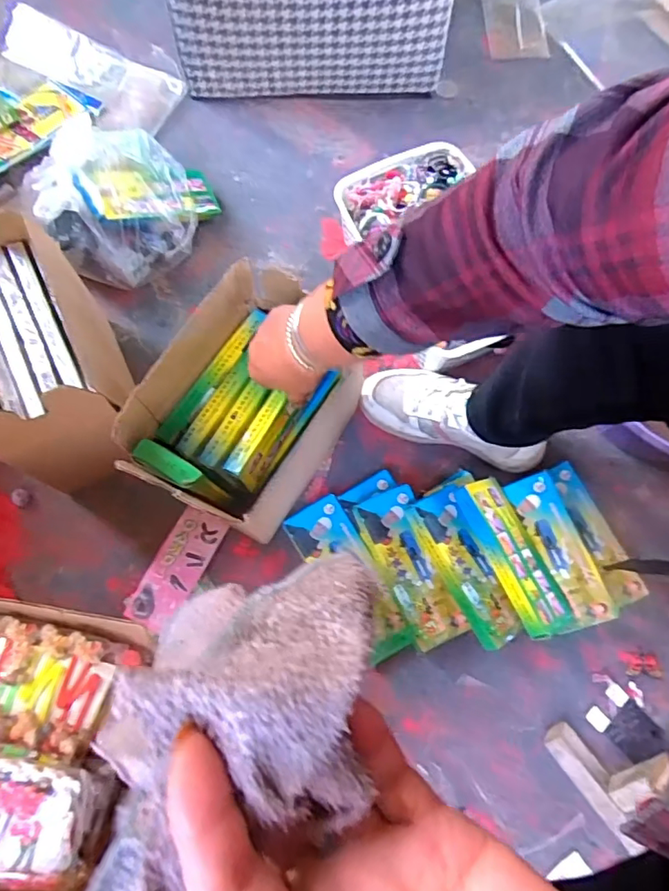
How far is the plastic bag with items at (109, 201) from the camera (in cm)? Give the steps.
Endpoints: (50, 146), (189, 254)
True size ≈ 24.0 cm
Apparent size = √((189 − 50)² + (254 − 146)²) = 176 px
Focal length ≈ 540 px
Distance from the camera = focal length × true size / apparent size = 540 × 24.0 / 176 = 73.6 cm
